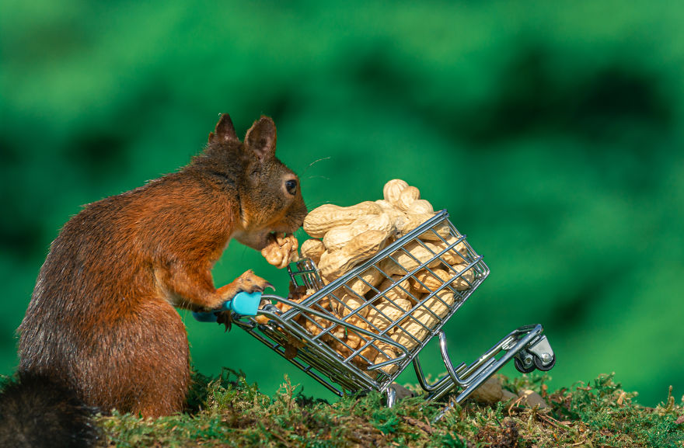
- Tell me the distance from the viewpoint to the blue handle grip.
- Estimated at 0.461m.
- What is the depth value of the red squirrel?
- 0.476m from the camera.
- Not the pixel distance, the real one: how far is the red squirrel at <153, 272> from the peanut at <336, 217>?
- That's roughly 0.098m.
- Please tell me the depth of the pile of peanuts as seen from the camera.
- I'd estimate 0.484m.
- Give me the range from the camera to the peanut at <336, 217>.
- That's 0.483m.
- Please tell me the depth of the spot at <184, 193> as seen from the camera.
- It's about 0.494m away.
